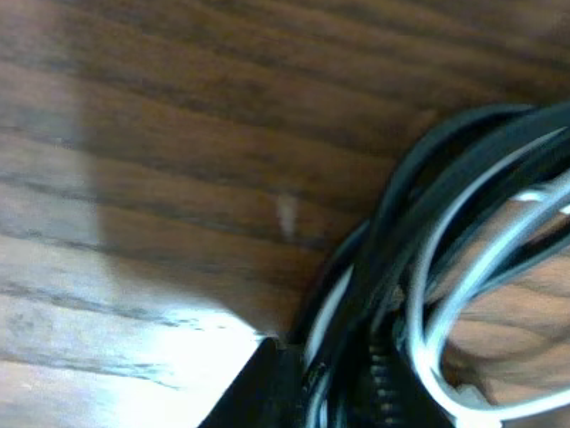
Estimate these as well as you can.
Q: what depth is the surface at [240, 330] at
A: I'd estimate 104 mm.
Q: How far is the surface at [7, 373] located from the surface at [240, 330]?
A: That's roughly 49 mm.
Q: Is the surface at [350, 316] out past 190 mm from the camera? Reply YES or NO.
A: NO.
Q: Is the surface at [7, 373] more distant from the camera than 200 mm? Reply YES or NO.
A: NO.
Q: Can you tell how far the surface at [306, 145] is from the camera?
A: The surface at [306, 145] sits about 90 mm away.
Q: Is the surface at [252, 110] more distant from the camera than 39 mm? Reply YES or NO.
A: YES.
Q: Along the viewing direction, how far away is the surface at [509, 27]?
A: It's about 85 mm away.
